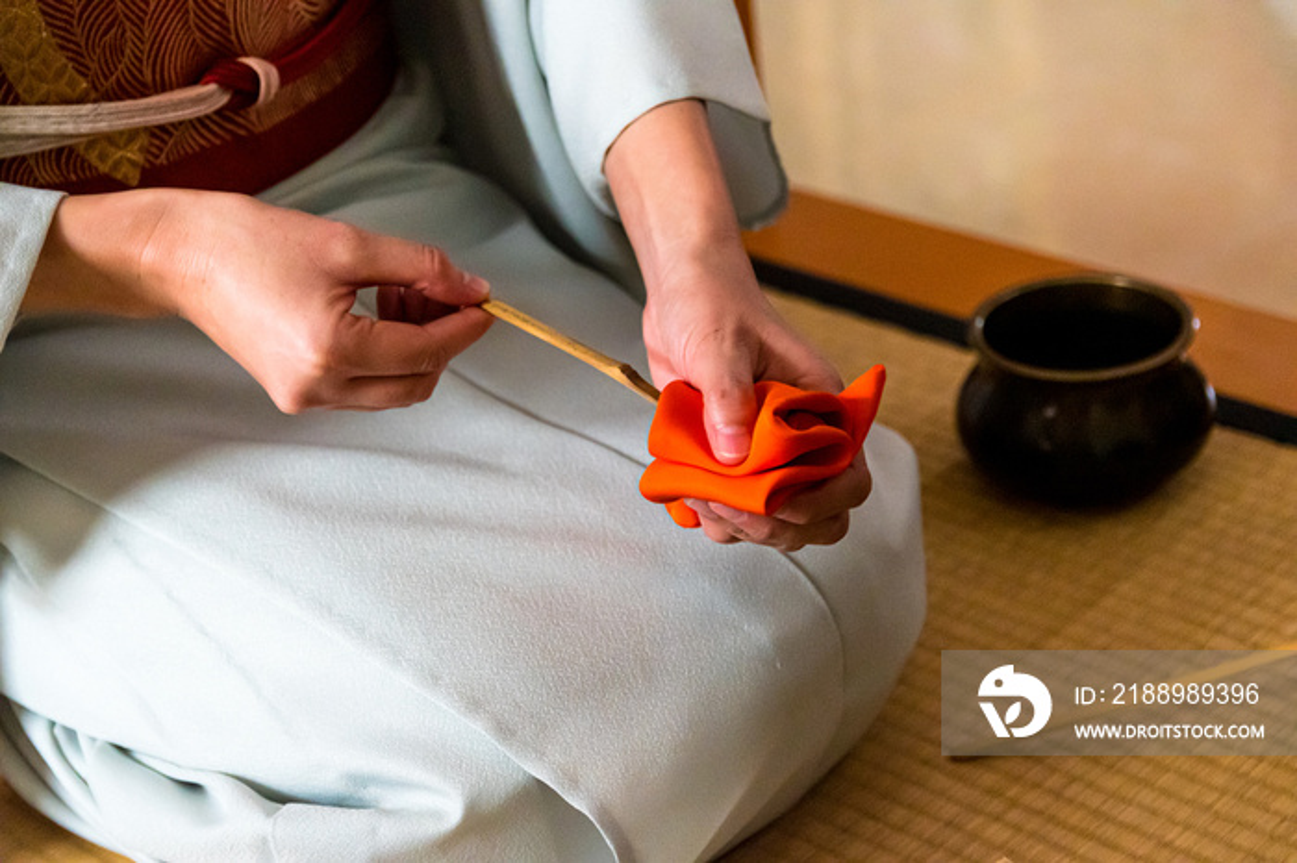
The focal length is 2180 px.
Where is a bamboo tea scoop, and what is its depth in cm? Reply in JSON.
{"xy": [575, 349], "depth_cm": 104.3}
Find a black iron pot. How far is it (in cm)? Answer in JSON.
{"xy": [1084, 389], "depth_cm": 129.8}
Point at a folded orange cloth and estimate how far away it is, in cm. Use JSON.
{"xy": [775, 452], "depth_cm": 96.6}
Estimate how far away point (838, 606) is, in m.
1.108
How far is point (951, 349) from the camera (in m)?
1.596
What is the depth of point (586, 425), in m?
1.146
